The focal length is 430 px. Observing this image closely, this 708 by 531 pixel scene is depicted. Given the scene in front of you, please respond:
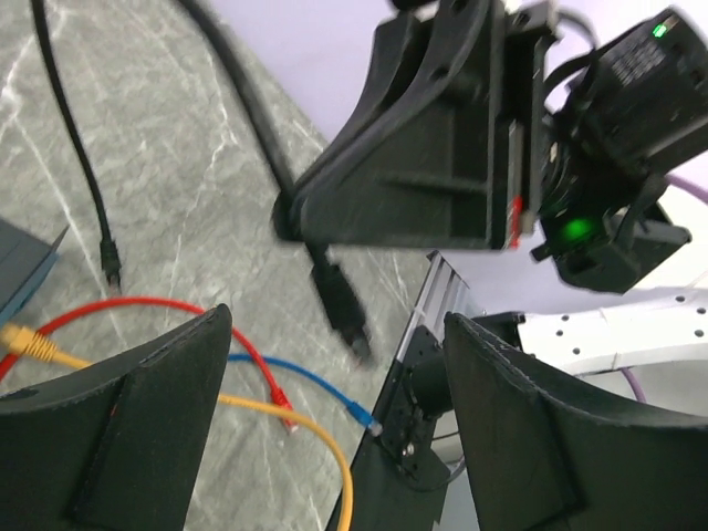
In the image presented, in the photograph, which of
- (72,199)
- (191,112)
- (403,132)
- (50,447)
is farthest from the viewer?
(191,112)

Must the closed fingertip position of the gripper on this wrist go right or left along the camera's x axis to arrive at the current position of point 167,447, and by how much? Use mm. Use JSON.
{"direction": "left", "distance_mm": 37}

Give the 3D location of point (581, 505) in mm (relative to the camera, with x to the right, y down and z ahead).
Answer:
(34, 35, 63)

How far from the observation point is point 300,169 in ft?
1.909

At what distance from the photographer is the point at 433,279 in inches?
27.26

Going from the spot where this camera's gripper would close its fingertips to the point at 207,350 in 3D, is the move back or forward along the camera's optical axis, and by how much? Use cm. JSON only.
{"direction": "back", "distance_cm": 2.3}

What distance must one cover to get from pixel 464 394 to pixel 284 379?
30.5 cm

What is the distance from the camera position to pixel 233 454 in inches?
13.25

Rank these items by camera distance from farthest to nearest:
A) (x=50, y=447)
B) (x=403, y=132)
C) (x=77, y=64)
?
(x=77, y=64), (x=403, y=132), (x=50, y=447)

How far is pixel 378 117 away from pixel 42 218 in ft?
0.949

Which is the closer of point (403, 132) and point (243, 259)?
point (403, 132)

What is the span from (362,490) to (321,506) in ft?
0.167

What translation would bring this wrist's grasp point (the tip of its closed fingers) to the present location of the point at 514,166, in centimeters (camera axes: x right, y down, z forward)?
(6.8, -5.7, 1.6)

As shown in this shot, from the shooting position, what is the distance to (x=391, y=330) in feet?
1.821

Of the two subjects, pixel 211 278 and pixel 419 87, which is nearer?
pixel 419 87

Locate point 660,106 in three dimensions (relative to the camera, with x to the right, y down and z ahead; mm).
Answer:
(141, -74, 196)

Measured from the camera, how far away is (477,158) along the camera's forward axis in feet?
0.536

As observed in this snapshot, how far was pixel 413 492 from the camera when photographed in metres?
0.443

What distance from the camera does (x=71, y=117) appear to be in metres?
0.368

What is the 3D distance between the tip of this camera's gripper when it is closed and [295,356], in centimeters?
29.0

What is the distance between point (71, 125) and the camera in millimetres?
365

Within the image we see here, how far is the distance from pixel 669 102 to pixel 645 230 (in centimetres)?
8.9

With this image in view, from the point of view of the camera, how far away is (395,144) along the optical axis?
5.74 inches

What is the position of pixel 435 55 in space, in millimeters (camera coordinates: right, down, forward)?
(31, -78, 159)

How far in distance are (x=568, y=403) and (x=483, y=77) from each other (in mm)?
131

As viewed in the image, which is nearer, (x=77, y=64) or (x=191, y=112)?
(x=77, y=64)

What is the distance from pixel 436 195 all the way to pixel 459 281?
616 mm
